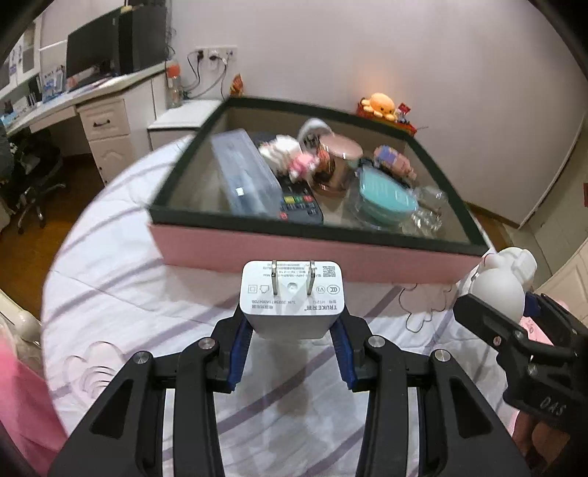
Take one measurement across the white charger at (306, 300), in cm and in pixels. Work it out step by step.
Real span ≈ 4.0 cm
Edges: (239, 299), (344, 301)
Span in pixels = √((344 − 239)² + (301 − 299)²) = 105 px
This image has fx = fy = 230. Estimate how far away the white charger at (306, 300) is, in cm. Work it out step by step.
Distance from the camera = focal length × real span / span in pixels = 230 × 4.0 / 105 = 8.8 cm
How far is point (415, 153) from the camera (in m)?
0.273
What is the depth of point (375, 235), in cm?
13.2
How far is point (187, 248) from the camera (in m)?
0.141
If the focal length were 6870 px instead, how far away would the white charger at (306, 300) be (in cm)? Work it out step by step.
Distance from the camera = focal length × real span / span in pixels = 6870 × 4.0 / 105 = 261.7 cm
